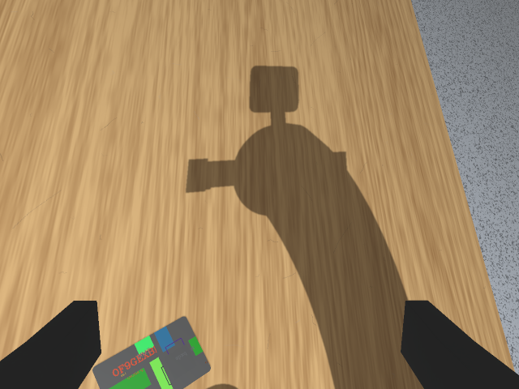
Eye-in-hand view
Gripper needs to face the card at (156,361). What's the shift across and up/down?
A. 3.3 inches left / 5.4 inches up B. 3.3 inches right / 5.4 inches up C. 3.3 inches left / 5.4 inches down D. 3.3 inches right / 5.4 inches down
C
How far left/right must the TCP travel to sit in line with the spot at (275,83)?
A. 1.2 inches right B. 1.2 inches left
A
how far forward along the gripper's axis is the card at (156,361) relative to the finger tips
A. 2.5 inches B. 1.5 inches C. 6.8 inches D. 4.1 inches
C
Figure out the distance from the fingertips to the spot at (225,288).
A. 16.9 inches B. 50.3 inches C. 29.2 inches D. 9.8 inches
D
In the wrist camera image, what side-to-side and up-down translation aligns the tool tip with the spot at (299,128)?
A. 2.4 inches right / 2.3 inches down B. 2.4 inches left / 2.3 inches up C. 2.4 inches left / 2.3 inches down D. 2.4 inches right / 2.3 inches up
D
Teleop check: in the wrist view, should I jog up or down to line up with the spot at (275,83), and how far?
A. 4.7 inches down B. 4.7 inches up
B
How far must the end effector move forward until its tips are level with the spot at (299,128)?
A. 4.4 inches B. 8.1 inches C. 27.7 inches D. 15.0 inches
D
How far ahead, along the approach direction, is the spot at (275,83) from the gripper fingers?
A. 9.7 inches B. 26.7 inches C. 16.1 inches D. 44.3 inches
C
